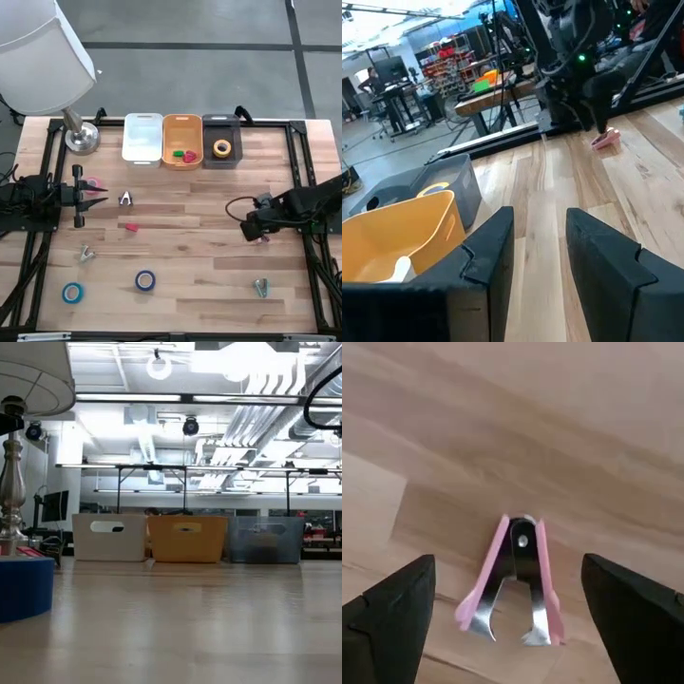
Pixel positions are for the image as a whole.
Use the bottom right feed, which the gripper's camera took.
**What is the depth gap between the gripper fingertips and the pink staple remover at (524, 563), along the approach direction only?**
Around 27 millimeters forward.

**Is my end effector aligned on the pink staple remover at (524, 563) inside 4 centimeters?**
yes

